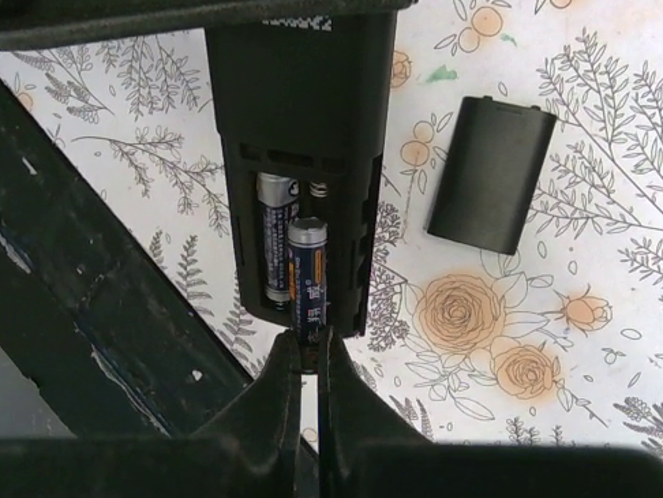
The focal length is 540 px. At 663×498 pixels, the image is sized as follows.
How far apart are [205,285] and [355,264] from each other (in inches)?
6.26

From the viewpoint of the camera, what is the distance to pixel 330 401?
93 millimetres

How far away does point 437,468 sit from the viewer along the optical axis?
0.033m

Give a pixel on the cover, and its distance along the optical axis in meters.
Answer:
(491, 175), 0.233 meters

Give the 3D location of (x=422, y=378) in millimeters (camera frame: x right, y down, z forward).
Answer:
(45, 64, 263)

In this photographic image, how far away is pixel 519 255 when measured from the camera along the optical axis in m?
0.243

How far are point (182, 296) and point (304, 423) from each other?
0.219 meters

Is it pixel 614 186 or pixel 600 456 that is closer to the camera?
pixel 600 456

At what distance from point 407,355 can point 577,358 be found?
3.06 inches

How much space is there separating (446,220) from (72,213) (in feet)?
0.662

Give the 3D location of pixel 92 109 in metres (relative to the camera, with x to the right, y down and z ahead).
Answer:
(-0.124, -0.072, 0.276)

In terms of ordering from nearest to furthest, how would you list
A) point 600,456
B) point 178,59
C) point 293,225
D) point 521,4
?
1. point 600,456
2. point 293,225
3. point 521,4
4. point 178,59

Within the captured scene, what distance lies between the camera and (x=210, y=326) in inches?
11.20

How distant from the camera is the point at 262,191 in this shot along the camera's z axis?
13.2 cm

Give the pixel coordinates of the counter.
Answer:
[591, 298]

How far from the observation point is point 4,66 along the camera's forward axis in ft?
0.930

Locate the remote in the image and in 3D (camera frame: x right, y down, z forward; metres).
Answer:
[292, 94], at (-0.008, -0.032, 0.112)

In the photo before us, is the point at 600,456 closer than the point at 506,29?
Yes

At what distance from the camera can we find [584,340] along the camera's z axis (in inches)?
9.56

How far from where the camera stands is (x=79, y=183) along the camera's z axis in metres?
0.289
